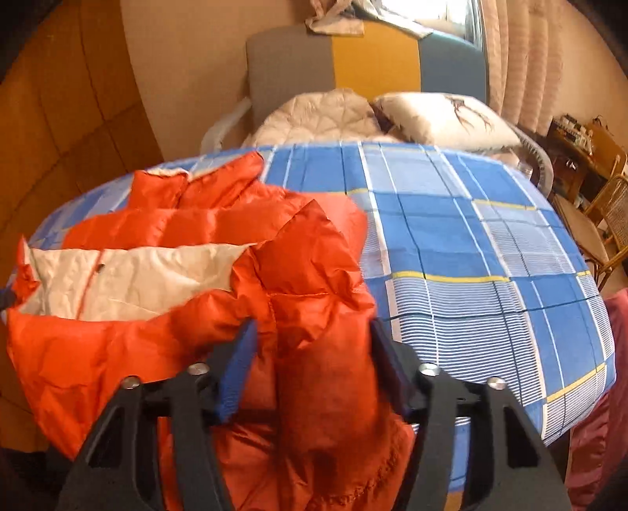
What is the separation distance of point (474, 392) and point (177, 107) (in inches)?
69.08

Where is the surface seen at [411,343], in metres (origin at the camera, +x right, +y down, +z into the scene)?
(0.085, 0.068, 0.194)

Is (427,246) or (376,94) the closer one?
(427,246)

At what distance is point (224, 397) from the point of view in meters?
0.065

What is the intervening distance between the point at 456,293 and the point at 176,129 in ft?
5.744

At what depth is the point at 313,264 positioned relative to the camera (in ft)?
0.402

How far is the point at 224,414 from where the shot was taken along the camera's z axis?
6.2 cm

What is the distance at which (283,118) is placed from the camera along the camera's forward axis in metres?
0.733

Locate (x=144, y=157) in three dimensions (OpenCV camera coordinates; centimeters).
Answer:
(-115.7, -73.2, 127.7)

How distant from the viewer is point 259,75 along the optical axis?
78.8 cm

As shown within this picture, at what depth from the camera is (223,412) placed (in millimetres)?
61

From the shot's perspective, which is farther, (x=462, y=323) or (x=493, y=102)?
(x=493, y=102)

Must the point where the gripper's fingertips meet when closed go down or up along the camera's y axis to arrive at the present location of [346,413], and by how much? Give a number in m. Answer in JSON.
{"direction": "down", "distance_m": 0.023}

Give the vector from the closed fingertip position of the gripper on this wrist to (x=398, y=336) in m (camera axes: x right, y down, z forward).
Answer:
(0.074, 0.027, 0.072)

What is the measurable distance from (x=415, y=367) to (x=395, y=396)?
12mm

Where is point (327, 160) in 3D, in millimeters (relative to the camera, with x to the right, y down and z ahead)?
(26, -184, 407)

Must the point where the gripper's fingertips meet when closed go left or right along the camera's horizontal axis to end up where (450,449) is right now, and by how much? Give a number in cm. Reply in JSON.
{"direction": "right", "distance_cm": 3.2}

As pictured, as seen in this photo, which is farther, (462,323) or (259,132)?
(259,132)

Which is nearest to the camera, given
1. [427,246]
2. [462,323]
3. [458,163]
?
[462,323]

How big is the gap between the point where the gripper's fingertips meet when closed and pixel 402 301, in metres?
0.128

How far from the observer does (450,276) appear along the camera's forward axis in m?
0.241

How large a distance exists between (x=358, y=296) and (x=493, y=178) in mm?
461

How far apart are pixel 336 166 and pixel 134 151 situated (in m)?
1.541

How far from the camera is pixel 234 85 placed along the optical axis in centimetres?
107.1

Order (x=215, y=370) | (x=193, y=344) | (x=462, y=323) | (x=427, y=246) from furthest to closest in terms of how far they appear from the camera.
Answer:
1. (x=427, y=246)
2. (x=462, y=323)
3. (x=193, y=344)
4. (x=215, y=370)

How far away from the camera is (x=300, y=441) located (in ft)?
0.282

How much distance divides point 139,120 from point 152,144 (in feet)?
0.749
